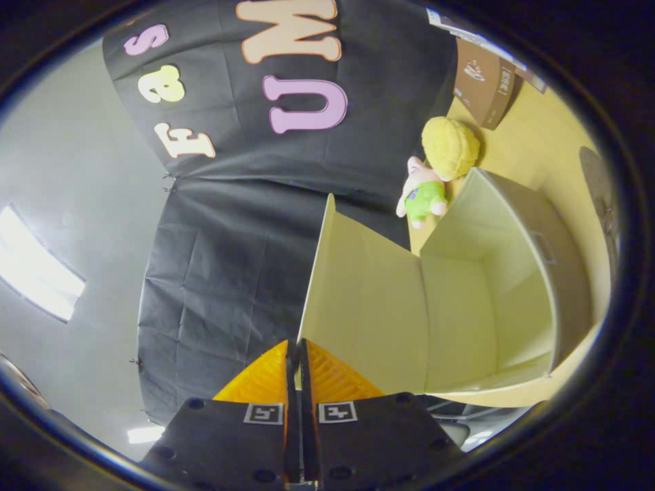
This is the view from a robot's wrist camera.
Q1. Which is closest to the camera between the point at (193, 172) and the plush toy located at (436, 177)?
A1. It's the plush toy located at (436, 177).

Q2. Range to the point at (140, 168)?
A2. I'd estimate 37.6 inches.

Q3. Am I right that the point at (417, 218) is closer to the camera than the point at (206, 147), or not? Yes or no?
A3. yes

